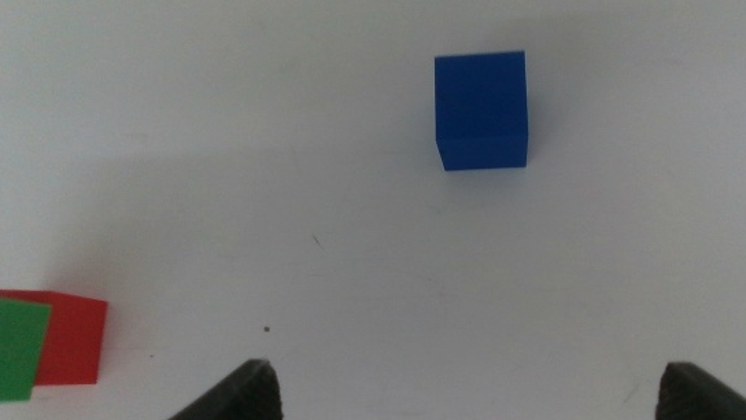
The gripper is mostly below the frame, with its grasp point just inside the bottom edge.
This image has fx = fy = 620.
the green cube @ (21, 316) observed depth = 32.5 centimeters.
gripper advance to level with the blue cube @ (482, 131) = 22.6 centimeters.
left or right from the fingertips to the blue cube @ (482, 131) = Right.
